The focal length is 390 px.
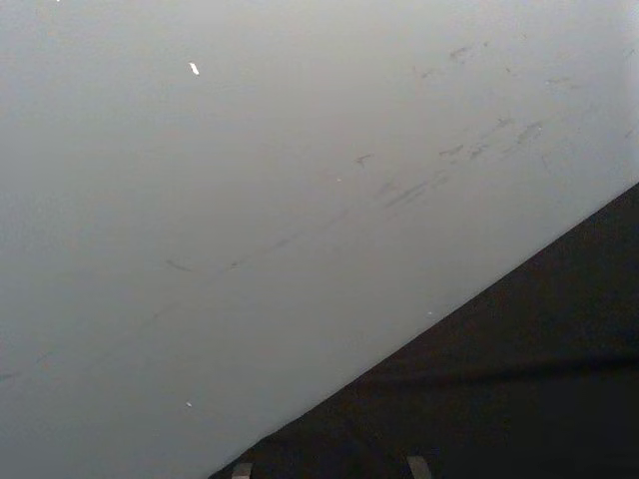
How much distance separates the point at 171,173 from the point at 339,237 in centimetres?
17.1

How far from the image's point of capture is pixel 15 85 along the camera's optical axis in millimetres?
298

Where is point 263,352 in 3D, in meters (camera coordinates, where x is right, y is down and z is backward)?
(-0.057, 0.116, -0.384)

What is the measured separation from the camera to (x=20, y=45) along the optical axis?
0.973ft

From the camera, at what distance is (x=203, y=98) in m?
0.345

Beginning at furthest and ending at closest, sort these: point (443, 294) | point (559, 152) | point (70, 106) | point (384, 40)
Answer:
point (559, 152) → point (443, 294) → point (384, 40) → point (70, 106)

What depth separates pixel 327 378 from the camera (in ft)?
1.339

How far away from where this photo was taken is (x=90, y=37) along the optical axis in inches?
12.27

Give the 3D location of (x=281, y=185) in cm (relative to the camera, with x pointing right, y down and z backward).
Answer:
(-3.8, -4.6, -37.7)

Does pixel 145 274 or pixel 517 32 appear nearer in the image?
pixel 145 274

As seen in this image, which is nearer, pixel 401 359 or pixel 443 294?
pixel 401 359

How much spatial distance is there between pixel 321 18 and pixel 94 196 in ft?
0.861

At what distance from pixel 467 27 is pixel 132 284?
1.428 ft

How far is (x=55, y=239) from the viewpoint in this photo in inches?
12.44

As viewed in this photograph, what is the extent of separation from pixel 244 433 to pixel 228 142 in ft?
0.920

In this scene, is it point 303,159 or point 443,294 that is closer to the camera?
point 303,159

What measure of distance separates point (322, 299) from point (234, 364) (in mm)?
106

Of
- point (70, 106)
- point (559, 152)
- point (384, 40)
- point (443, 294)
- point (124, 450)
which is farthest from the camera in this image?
point (559, 152)

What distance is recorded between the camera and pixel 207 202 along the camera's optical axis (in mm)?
354

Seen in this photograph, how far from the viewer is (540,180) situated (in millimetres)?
488

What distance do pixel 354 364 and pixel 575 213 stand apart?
13.95 inches

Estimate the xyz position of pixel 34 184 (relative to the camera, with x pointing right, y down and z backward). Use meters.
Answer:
(-0.226, -0.039, -0.308)

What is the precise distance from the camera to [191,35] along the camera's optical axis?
337mm
